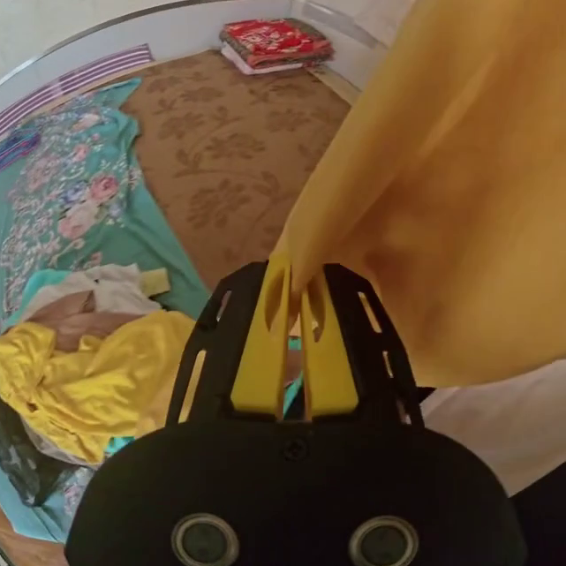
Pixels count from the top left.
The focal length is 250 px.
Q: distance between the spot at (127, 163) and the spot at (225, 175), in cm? 43.6
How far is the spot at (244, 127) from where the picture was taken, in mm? 994
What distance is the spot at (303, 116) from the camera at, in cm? 105.2
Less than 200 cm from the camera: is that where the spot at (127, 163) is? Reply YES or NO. YES
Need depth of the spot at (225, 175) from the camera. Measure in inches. 35.0
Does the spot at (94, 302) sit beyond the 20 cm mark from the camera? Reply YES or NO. YES
